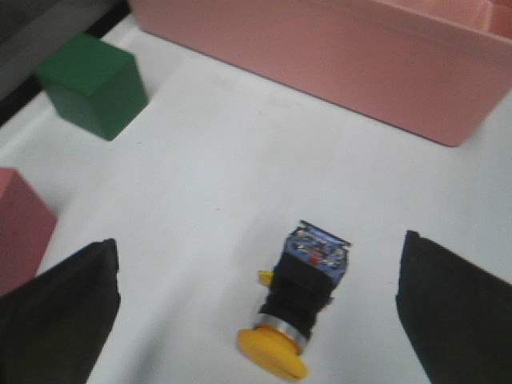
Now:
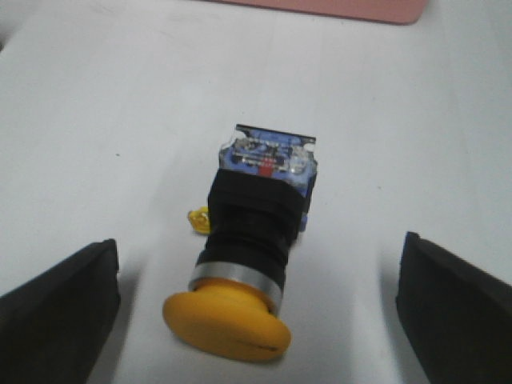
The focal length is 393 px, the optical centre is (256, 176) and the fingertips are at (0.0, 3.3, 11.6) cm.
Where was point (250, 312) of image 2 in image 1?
[285, 353]
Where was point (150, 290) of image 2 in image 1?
[225, 314]
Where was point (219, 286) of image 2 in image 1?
[270, 331]
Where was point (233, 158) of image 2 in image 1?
[293, 245]
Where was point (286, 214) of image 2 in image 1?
[320, 294]
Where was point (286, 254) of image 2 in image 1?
[315, 318]
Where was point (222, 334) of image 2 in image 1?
[266, 358]
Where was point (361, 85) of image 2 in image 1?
[399, 193]
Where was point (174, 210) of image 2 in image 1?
[247, 261]
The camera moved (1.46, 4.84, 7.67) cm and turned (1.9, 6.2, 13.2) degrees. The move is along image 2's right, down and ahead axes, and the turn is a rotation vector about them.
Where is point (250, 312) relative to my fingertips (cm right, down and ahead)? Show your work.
Match in image 1: (285, 353)
Lens distortion: small
Without the rotation = (285, 353) rotated by (-1.9, -6.2, -13.2) degrees = (284, 361)
Parallax in y = 361 - 312 = 49 px
Pixels from centre = 361 - 176 = 185 px
Depth = (focal length × move down - pixels from centre × move ahead) / parallax = (393 × 4.84 - 185 × 7.67) / 49 = (1902.12 - 1418.95) / 49 = 483.17 / 49 = 9.9 cm
Right of the camera = (x - centre x) × depth / focal length = (250 - 256) × 9.9 / 393 = -0.2 cm
Down from the camera = (y - centre y) × depth / focal length = (312 - 176) × 9.9 / 393 = 3.4 cm
Offset = (right, down, depth) - fingertips = (-0.2, 3.4, 9.9) - (0.0, 3.3, 11.6) = (-0.2, 0.1, -1.7) cm
Is that point where the fingertips would close? yes
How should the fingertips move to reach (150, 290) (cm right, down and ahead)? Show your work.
Match in image 1: (225, 314)
Lens distortion: small
Without the rotation = (225, 314) rotated by (-1.9, -6.2, -13.2) degrees = (216, 339)
Parallax in x = 216 - 150 = 66 px
Pixels from centre = 216 - 256 = -40 px
Depth = (focal length × move right - pixels from centre × move ahead) / parallax = (393 × 1.46 - (-40) × 7.67) / 66 = (573.78 - (-306.8)) / 66 = 880.58 / 66 = 13.3 cm
Right of the camera = (x - centre x) × depth / focal length = (150 - 256) × 13.3 / 393 = -3.6 cm
Down from the camera = (y - centre y) × depth / focal length = (290 - 176) × 13.3 / 393 = 3.9 cm
Offset = (right, down, depth) - fingertips = (-3.6, 3.9, 13.3) - (0.0, 3.3, 11.6) = (-3.6, 0.6, 1.7) cm
Is that point where the fingertips would close? maybe
